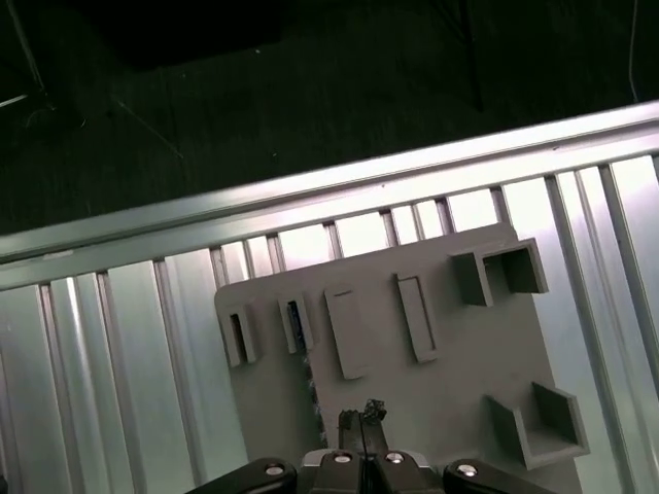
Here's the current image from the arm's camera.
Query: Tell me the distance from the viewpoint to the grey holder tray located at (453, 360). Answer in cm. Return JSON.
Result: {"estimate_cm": 26.8}
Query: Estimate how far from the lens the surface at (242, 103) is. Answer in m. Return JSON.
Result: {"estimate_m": 1.100}
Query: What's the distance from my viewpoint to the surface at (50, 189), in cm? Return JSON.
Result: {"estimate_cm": 108.2}
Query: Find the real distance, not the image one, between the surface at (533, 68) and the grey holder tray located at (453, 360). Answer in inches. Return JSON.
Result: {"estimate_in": 44.3}
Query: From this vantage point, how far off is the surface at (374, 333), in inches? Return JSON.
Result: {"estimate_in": 10.5}
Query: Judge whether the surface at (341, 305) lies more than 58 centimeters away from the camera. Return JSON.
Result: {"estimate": false}
